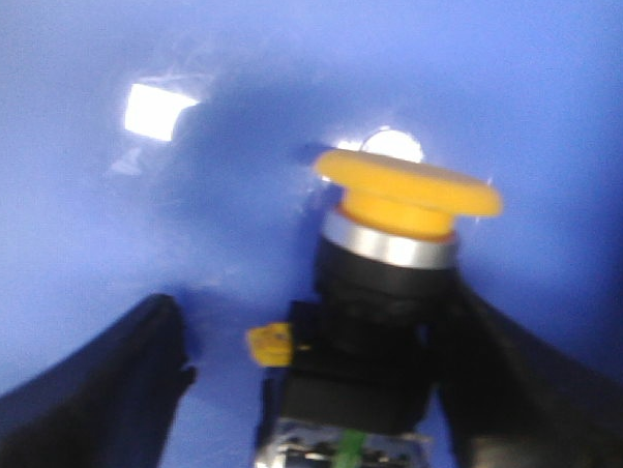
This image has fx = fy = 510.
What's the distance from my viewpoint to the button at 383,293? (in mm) 99
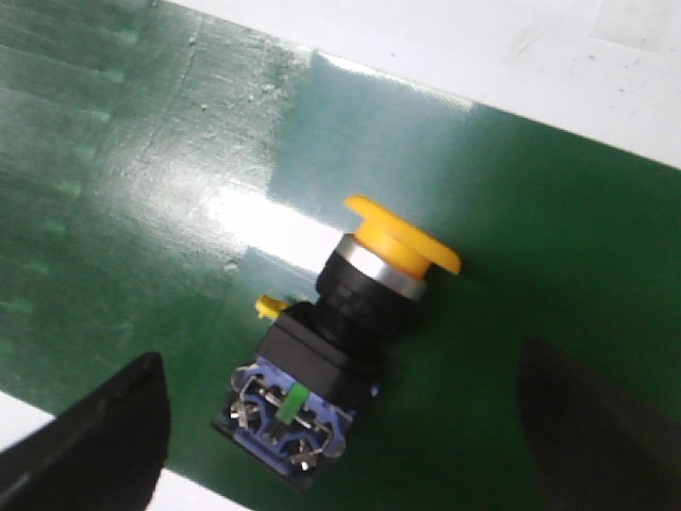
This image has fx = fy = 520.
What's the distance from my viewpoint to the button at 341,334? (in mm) 145
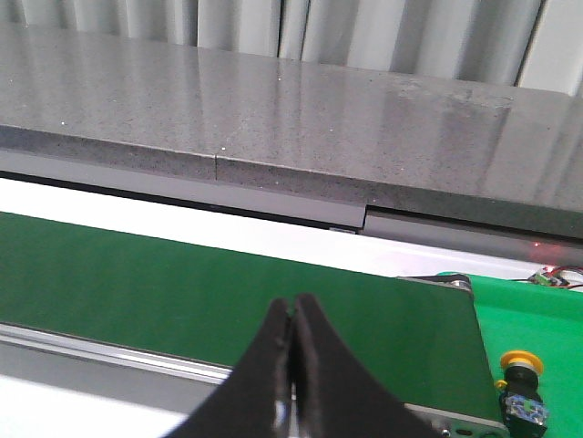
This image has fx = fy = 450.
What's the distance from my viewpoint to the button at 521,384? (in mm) 417
